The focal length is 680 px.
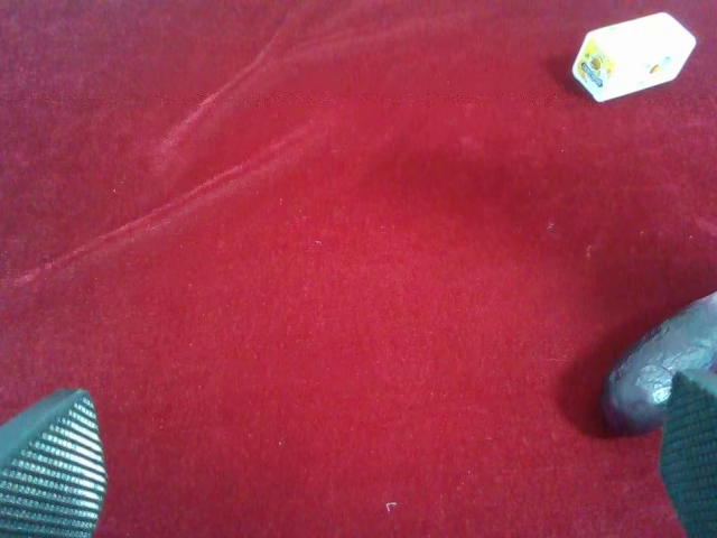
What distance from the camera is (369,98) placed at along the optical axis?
1.738ft

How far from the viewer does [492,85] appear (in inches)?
21.73

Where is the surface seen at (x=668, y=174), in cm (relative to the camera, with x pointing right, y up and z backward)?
(22.8, 7.2, -51.5)

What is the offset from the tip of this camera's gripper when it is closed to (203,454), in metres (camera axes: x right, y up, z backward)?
(-0.087, -0.069, -0.242)

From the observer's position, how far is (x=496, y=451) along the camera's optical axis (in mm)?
379

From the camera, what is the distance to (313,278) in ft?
1.414

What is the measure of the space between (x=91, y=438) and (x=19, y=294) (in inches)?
12.87

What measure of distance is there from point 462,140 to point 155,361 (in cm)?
27.3

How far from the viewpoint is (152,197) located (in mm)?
454

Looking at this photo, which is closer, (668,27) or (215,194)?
(215,194)

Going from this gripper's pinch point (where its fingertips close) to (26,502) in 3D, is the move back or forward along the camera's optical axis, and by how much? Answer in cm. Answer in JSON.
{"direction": "back", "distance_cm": 2.4}

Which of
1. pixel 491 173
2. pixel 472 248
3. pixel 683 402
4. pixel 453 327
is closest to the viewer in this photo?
pixel 683 402

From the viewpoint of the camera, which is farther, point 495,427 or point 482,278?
point 482,278

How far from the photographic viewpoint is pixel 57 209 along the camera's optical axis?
44.2 cm

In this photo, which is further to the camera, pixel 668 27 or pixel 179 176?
pixel 668 27

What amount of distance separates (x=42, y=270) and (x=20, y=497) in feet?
1.160

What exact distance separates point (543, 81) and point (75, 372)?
16.30 inches

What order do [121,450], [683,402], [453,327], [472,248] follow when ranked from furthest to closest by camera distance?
[472,248]
[453,327]
[121,450]
[683,402]

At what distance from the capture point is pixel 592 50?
526 millimetres

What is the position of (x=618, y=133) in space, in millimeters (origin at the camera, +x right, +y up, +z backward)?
(200, 106, -535)

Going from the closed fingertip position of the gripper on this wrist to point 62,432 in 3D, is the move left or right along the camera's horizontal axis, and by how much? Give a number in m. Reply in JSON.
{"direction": "left", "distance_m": 0.049}

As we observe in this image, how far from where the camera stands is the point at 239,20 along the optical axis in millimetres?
568

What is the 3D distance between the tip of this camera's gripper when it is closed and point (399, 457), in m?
0.262

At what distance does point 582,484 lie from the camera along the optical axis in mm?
373

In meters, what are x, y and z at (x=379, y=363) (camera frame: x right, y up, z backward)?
(0.010, -0.055, -0.402)

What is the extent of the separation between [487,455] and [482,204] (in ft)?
0.594

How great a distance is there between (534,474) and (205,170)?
0.942ft
